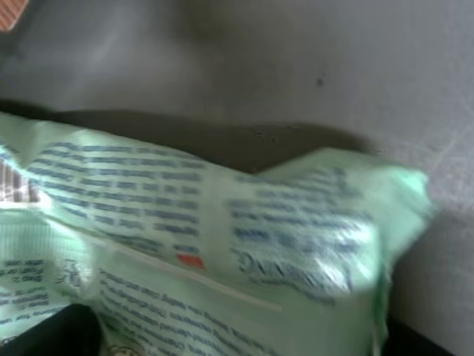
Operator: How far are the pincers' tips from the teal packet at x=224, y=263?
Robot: 20 mm
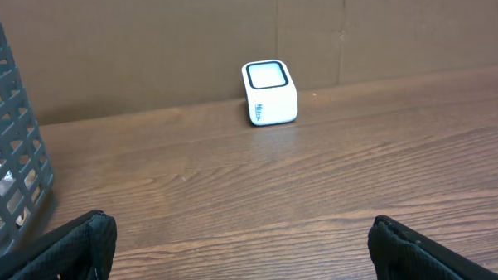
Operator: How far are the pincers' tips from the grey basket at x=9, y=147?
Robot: 286 mm
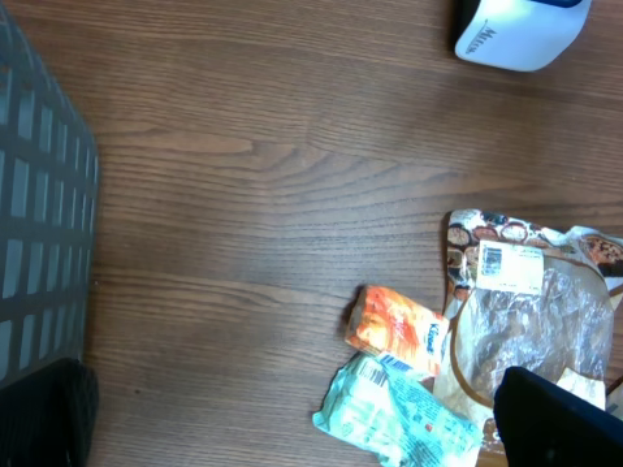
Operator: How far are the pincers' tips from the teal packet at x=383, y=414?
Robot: 274 mm
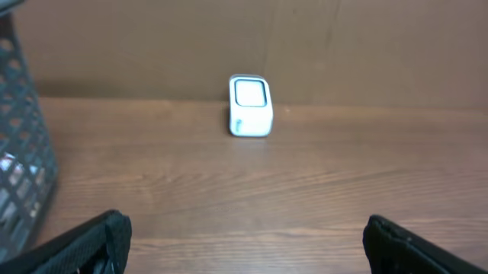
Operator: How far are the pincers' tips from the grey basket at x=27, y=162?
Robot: 325 mm
